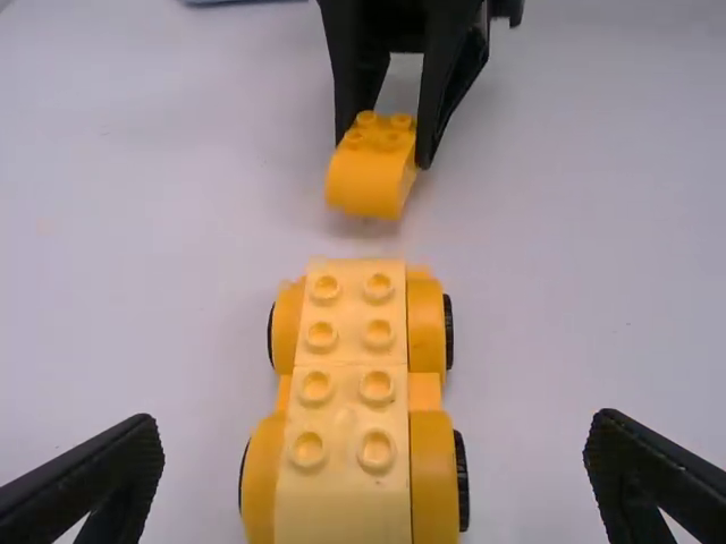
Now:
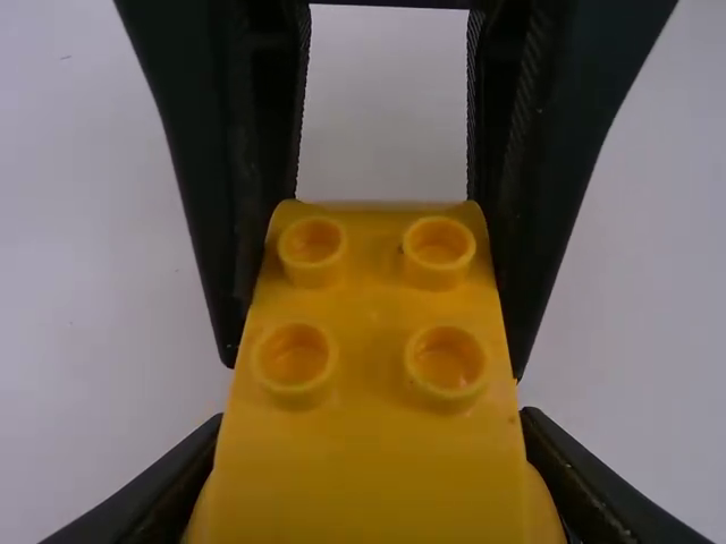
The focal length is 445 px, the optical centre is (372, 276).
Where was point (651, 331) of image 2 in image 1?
[553, 343]
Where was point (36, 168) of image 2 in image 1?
[97, 237]
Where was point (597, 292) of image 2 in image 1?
[516, 315]
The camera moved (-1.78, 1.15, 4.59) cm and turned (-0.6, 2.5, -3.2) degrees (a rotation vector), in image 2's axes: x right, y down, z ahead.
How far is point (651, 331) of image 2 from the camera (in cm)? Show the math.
Match in image 1: (553, 343)
Lens distortion: small
Corrected for the turn = (553, 343) rotated by (0.6, -2.5, 3.2) degrees = (527, 346)
Disparity in x = 527 − 651 = -124 px
Pixels from centre = 527 − 372 = 155 px
Depth = (focal length × move right − pixels from centre × move ahead) ÷ disparity = (445 × (-1.78) − 155 × 4.59) ÷ (-124) = (-792.1 − 711.45) ÷ (-124) = -1503.55 ÷ (-124) = 12.1 cm
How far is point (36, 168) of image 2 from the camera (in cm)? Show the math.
Match in image 1: (97, 237)
Lens distortion: small
Corrected for the turn = (97, 237) rotated by (0.6, -2.5, 3.2) degrees = (72, 215)
Disparity in y = 215 − 168 = 47 px
Pixels from centre = 215 − 276 = -61 px
Depth = (focal length × move down − pixels from centre × move ahead) ÷ disparity = (445 × 1.15 − (-61) × 4.59) ÷ 47 = (511.75 − (-279.99)) ÷ 47 = 791.74 ÷ 47 = 16.8 cm
